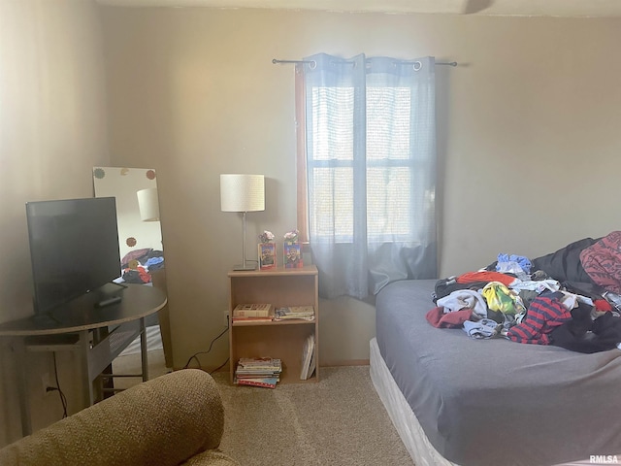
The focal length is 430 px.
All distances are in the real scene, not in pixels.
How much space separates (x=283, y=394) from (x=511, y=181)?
83.1 inches

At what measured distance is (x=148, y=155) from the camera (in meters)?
2.77

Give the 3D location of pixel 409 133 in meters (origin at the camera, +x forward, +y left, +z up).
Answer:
(2.80, -0.65, 0.65)

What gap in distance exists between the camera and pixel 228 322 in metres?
2.80

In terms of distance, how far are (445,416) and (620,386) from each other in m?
0.63

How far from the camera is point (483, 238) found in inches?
119

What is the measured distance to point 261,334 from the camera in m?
2.91

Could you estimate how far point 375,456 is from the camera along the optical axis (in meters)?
2.00

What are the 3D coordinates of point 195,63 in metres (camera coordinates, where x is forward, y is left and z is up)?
(2.74, 0.74, 1.09)

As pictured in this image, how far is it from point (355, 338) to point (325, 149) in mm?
1318

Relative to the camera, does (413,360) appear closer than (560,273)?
Yes

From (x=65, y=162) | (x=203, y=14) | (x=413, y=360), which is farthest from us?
(x=203, y=14)

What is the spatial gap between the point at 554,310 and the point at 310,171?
159 centimetres

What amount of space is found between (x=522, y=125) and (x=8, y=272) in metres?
3.10

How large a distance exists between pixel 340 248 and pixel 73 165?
1.65 meters

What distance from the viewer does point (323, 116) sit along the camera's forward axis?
273cm

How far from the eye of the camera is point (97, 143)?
2.59m

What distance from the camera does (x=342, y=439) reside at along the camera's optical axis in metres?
2.13

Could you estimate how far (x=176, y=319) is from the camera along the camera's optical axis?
2895mm

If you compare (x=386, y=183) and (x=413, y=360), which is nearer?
(x=413, y=360)

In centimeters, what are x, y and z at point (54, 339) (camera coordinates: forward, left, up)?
(176, 105, -44)

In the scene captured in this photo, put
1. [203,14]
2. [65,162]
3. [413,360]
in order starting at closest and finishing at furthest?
[413,360] < [65,162] < [203,14]

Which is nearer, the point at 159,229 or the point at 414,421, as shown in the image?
the point at 414,421
